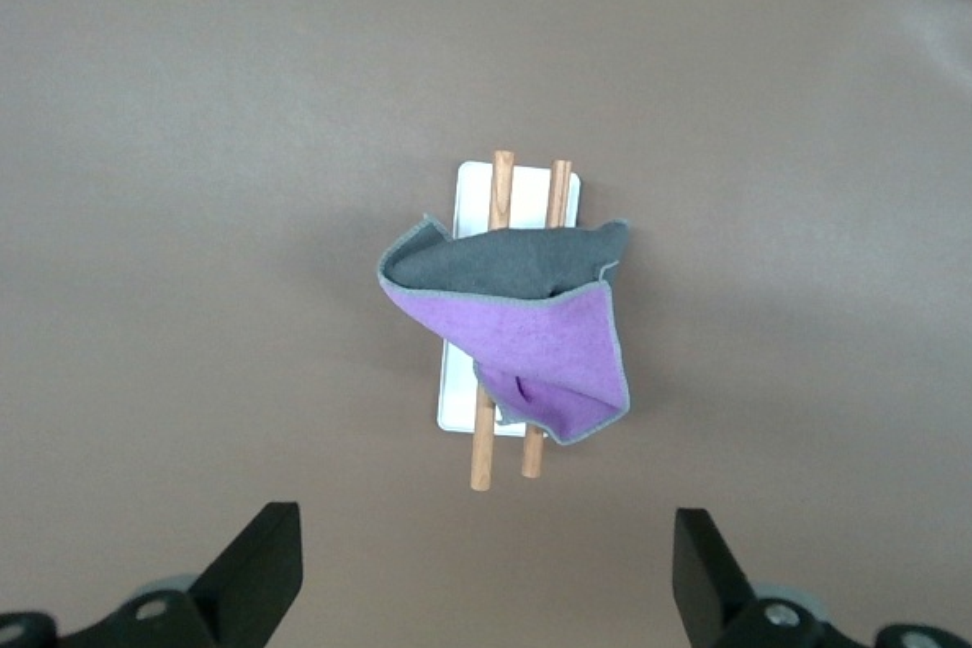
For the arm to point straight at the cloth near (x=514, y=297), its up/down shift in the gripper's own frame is 2 inches up.
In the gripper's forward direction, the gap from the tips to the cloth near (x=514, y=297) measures 10 inches.
